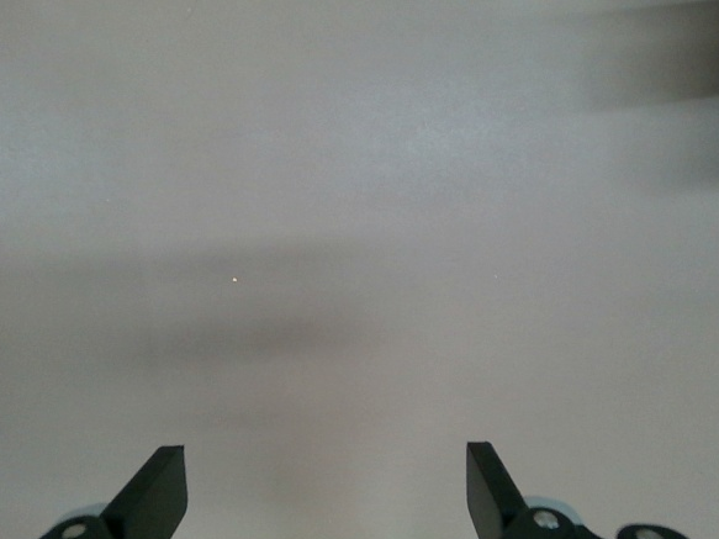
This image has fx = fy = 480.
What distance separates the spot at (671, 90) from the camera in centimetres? roughly 53.2 cm
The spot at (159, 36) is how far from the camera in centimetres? roughly 52.3 cm
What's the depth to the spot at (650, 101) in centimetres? roughly 53.4 cm
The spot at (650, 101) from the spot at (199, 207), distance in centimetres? roughly 52.6 cm
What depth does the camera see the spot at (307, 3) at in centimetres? roughly 51.7 cm
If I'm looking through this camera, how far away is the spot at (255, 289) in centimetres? roughly 57.4 cm
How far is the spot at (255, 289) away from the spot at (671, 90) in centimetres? roughly 52.4 cm
